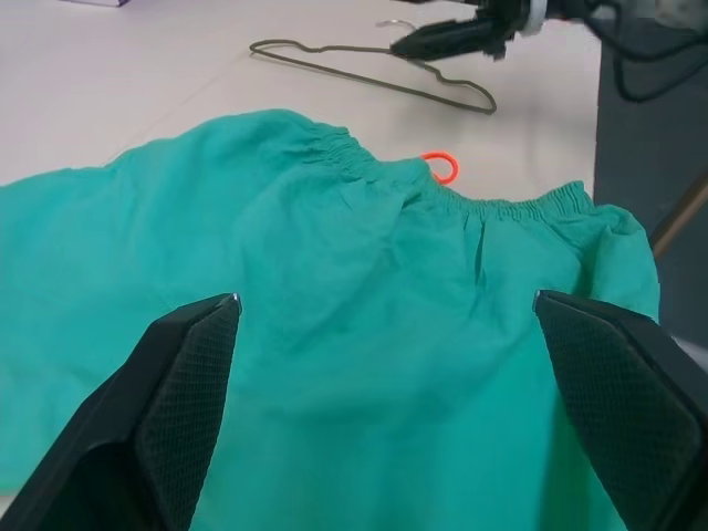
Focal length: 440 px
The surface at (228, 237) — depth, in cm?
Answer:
About 26.0 cm from the camera.
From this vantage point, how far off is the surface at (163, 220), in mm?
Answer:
I'd estimate 260 mm.
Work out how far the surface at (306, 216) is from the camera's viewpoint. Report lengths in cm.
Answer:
It's about 27.5 cm away.
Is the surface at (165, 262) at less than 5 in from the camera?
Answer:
No
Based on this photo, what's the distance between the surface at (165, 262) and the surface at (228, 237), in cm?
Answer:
Just about 3.8 cm.
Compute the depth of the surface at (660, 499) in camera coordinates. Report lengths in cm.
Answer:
Approximately 6.3 cm.
